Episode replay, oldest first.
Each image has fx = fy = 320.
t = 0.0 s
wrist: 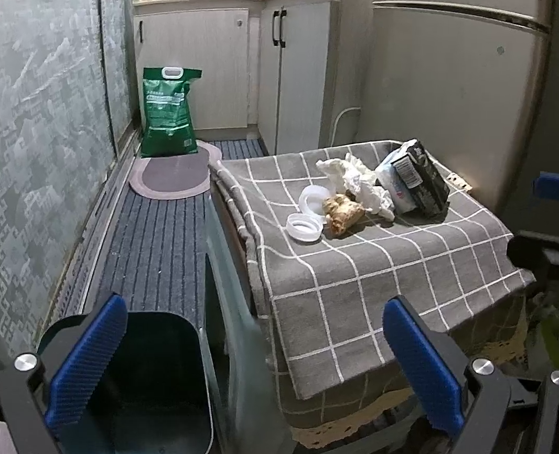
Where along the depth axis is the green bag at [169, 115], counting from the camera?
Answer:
131.6 centimetres
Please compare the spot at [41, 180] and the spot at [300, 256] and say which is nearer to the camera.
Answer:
The spot at [300, 256]
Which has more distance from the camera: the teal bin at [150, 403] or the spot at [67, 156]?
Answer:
The spot at [67, 156]
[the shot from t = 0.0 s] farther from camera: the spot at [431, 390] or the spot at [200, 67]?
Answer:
The spot at [200, 67]
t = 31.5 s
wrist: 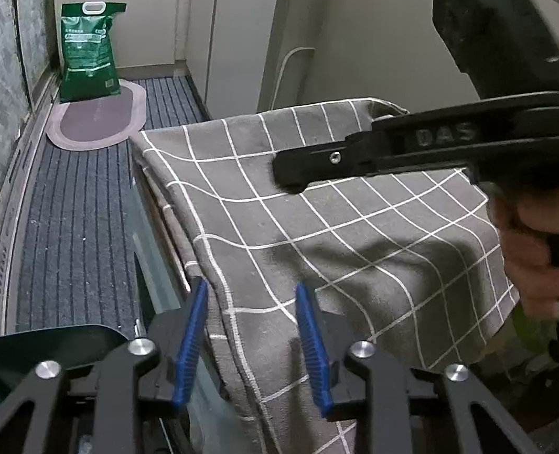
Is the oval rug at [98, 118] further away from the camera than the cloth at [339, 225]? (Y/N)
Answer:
Y
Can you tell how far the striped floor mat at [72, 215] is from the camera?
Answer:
69.4 centimetres
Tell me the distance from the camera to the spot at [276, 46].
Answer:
53.9 centimetres
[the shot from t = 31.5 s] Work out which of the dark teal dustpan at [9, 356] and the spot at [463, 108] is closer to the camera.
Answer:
The spot at [463, 108]
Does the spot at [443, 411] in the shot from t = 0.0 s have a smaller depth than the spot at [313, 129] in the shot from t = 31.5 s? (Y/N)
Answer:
Y
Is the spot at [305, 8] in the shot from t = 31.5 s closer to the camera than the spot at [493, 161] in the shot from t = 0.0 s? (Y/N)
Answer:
N
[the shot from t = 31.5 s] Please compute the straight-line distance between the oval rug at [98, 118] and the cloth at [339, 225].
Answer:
111.1 centimetres
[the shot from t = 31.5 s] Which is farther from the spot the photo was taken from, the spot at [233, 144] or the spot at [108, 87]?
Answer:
The spot at [108, 87]
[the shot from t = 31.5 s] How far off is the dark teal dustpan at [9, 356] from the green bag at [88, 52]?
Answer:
116.9 centimetres
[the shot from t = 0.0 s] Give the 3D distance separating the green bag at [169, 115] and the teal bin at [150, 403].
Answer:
119.1 centimetres
